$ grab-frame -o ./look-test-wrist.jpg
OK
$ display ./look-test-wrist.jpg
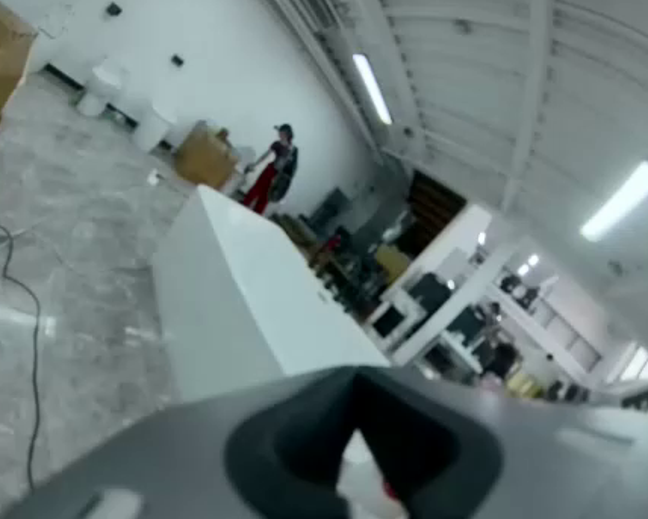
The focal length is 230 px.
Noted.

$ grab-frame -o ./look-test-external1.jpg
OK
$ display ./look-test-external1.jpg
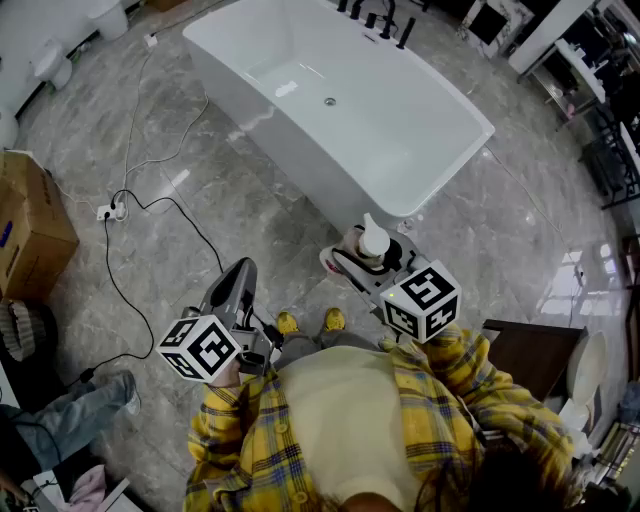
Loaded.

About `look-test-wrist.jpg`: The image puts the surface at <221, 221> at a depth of 1.06 m.
